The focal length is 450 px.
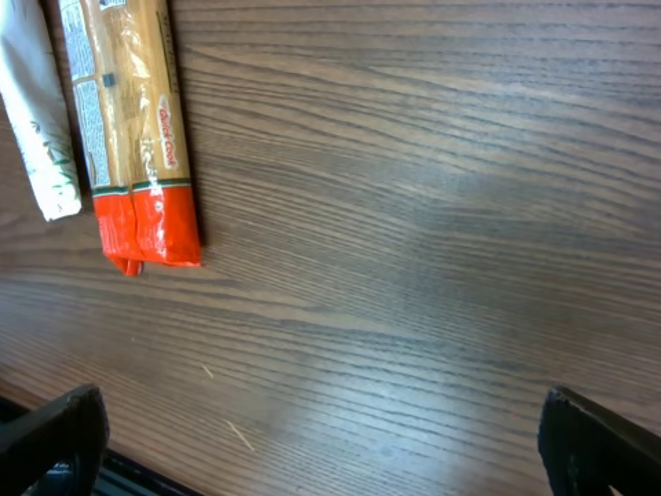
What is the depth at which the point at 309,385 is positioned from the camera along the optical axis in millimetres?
336

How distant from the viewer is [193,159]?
33.4 centimetres

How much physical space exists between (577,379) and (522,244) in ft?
0.29

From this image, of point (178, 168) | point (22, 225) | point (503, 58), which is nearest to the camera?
point (503, 58)

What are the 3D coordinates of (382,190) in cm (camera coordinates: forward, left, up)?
(29.1, -3.3, 3.7)

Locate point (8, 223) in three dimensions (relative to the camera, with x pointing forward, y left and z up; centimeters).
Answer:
(41.3, 30.5, 2.3)

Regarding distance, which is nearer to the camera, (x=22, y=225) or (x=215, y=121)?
(x=215, y=121)

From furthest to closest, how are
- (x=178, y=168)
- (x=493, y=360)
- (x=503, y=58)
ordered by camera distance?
(x=178, y=168), (x=493, y=360), (x=503, y=58)

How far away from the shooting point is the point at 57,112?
344 mm

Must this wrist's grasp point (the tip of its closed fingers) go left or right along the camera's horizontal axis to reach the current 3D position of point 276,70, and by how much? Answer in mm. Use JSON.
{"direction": "left", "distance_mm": 34}

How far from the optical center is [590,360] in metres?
0.27

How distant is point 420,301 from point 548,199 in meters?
0.10

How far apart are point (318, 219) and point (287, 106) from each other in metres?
0.08

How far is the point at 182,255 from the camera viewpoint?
0.32m

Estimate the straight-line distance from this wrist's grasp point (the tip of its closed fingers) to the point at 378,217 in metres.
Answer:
0.21

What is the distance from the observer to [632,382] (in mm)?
263

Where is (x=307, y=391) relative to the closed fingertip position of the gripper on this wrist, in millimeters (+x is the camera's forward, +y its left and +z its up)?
(242, 15, -74)

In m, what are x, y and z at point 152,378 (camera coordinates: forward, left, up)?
(0.387, 0.156, -0.114)

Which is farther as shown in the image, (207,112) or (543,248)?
(207,112)

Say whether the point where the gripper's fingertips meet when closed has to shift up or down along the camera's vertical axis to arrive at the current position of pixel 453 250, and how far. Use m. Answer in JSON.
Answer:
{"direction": "up", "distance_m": 0.033}

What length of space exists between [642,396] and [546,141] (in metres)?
0.16

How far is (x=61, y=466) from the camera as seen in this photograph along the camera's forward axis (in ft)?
0.26

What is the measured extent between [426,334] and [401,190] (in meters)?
0.10

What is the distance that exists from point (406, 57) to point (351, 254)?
5.09 inches

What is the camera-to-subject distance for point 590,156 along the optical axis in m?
0.25

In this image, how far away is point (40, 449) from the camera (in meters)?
0.07
